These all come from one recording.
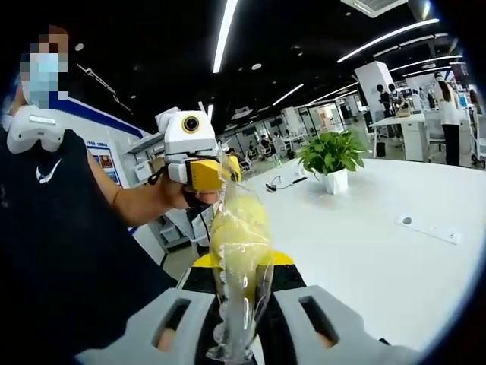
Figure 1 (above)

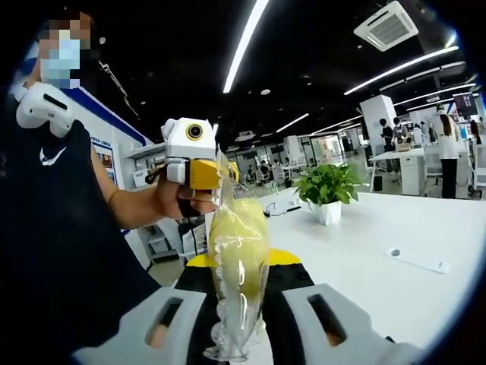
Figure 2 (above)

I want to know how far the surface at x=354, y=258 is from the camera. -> 42.2 centimeters
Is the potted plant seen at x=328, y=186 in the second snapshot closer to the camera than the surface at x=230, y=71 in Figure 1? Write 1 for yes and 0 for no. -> 1
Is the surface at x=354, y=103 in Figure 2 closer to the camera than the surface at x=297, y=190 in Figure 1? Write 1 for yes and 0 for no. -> 0
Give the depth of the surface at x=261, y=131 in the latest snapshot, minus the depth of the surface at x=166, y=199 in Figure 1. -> 533.5 centimeters
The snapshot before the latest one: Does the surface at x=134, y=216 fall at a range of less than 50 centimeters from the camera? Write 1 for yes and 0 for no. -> 1
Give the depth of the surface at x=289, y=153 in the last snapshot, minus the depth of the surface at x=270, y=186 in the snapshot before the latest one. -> 436.6 centimeters
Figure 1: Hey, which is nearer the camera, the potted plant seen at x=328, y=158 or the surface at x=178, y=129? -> The surface at x=178, y=129
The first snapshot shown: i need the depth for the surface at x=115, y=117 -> 200.1 centimeters
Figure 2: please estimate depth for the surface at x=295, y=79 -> 278.5 centimeters
